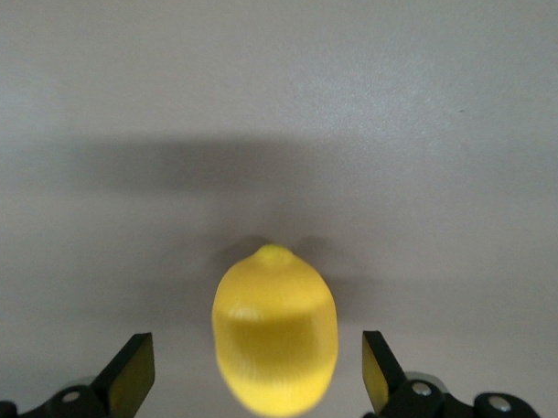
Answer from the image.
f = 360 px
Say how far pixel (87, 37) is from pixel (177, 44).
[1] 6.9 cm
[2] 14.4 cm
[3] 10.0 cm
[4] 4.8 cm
4
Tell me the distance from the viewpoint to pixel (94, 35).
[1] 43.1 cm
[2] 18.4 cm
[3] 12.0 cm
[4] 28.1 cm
2
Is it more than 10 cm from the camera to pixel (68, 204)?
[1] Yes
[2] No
1
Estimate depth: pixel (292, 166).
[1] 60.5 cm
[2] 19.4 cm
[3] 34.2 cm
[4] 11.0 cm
2
